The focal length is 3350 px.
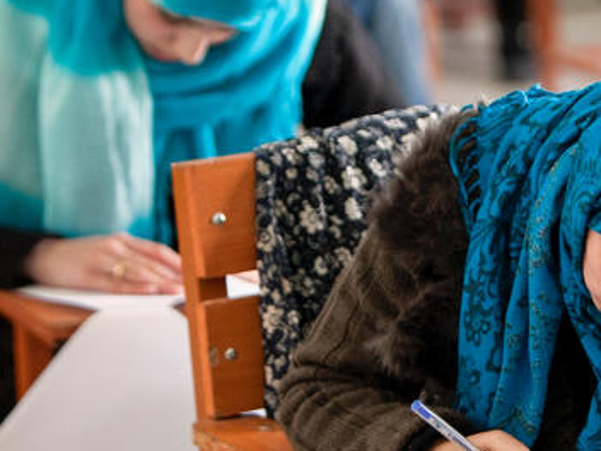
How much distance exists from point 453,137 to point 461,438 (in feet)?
1.20

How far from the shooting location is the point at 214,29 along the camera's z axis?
3925 millimetres

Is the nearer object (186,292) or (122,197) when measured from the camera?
(186,292)

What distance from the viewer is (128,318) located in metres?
3.38

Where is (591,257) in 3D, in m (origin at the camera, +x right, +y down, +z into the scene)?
(0.21, 0.02, 2.43)

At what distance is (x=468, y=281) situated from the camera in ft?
8.60

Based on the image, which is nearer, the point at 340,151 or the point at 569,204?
the point at 569,204

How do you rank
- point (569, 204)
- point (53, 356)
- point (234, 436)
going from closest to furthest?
point (569, 204), point (234, 436), point (53, 356)

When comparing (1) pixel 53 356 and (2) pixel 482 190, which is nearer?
(2) pixel 482 190

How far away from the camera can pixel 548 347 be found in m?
2.58

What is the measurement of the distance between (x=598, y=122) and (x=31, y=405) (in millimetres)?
1102

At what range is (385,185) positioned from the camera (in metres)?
2.78

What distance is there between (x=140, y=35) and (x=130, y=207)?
20 centimetres

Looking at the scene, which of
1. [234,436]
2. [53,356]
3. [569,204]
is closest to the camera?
[569,204]

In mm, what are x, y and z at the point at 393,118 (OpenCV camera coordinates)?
(90, -103, 3219)

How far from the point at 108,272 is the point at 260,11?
0.44 m

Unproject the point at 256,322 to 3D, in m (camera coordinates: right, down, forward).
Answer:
(-0.04, 0.09, 3.08)

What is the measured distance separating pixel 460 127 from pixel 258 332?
429 millimetres

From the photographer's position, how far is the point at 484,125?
8.97 feet

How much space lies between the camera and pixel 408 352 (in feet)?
8.82

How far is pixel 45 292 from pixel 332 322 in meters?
0.87

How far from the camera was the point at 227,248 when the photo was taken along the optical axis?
3.04 m

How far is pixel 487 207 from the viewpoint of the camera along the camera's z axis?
8.56 feet
